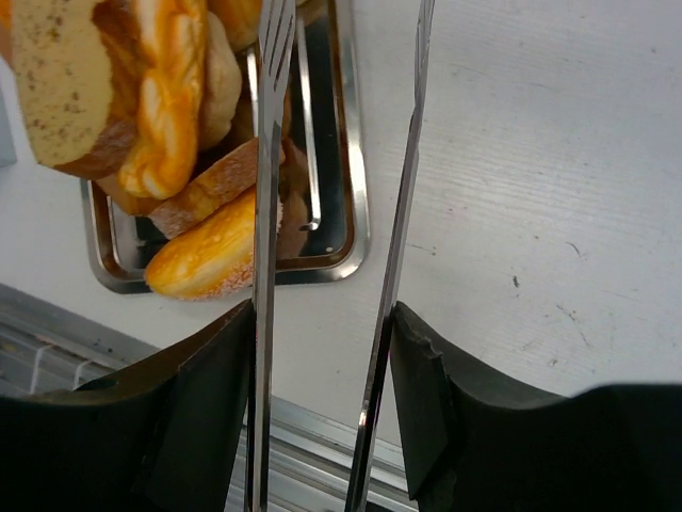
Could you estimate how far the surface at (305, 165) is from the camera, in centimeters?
Roughly 33.3 centimeters.
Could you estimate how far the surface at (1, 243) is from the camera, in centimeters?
Roughly 41.7 centimeters.
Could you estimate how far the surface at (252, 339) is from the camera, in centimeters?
Roughly 13.4 centimeters.
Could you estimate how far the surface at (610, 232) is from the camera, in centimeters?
Roughly 28.4 centimeters.
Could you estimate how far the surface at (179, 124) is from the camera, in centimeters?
Roughly 25.7 centimeters.
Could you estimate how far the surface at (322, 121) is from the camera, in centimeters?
Roughly 32.7 centimeters.
